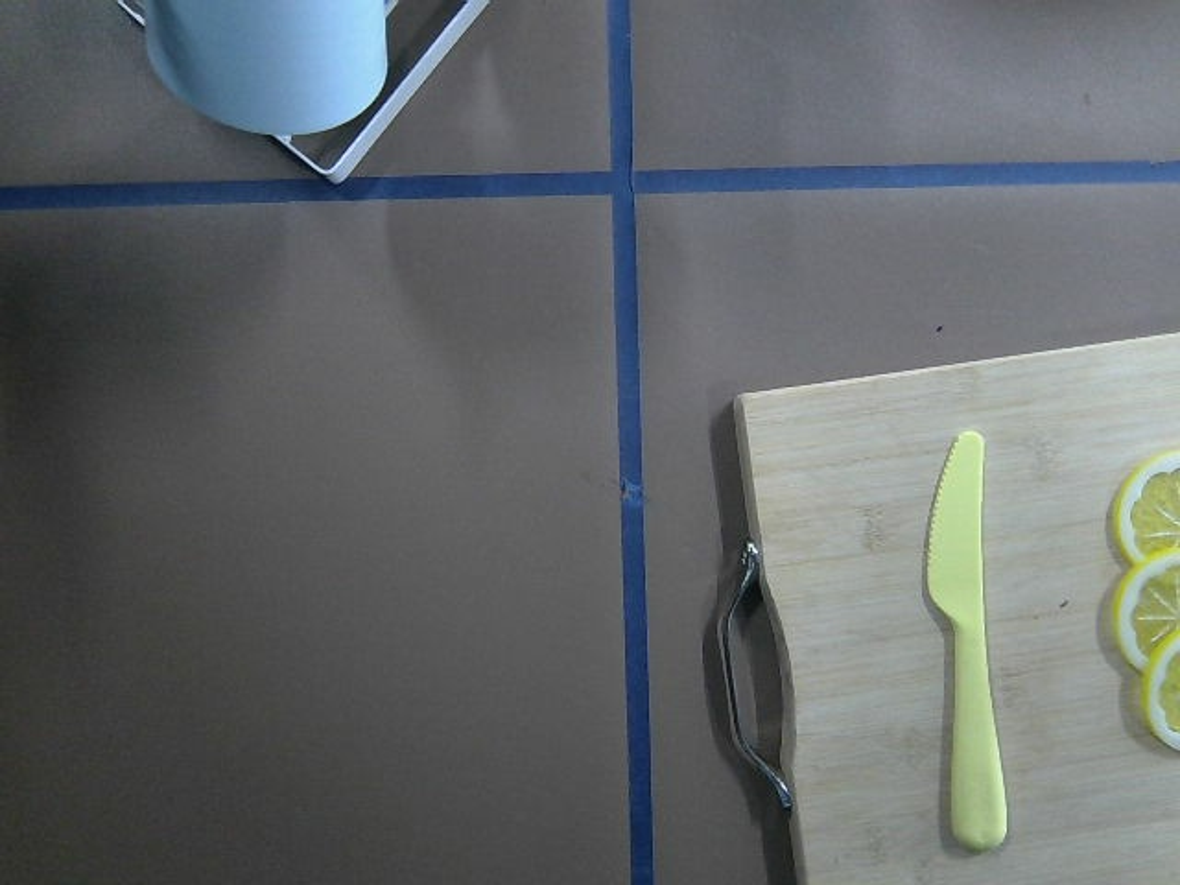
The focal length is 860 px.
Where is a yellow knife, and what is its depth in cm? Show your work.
Pixel: (955, 517)
Opposite edges: (951, 447), (976, 849)
Apparent size = √((976 − 951)² + (849 − 447)²) = 403 px
Actual size ≈ 16.7 cm
Distance = focal length × actual size / apparent size = 860 × 16.7 / 403 = 35.6 cm
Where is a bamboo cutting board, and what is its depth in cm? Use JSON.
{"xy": [841, 456], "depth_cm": 35.7}
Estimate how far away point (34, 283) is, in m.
0.362
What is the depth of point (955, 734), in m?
0.356
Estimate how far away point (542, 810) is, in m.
0.368
